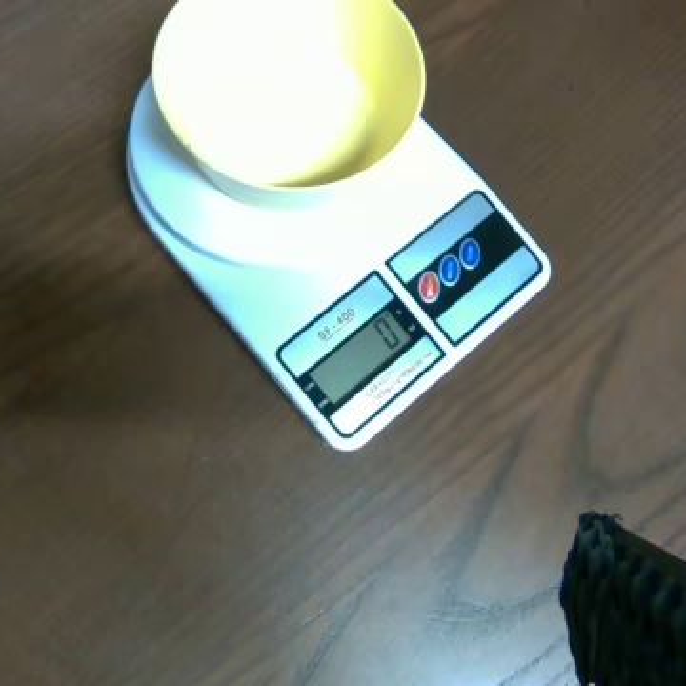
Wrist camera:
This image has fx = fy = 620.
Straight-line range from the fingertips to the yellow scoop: 27.7 centimetres.
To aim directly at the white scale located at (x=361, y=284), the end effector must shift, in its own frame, down.
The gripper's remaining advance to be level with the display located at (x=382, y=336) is 20.7 centimetres.
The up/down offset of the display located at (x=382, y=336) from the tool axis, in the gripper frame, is 6.0 centimetres down.
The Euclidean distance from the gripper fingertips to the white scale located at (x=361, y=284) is 22.8 centimetres.
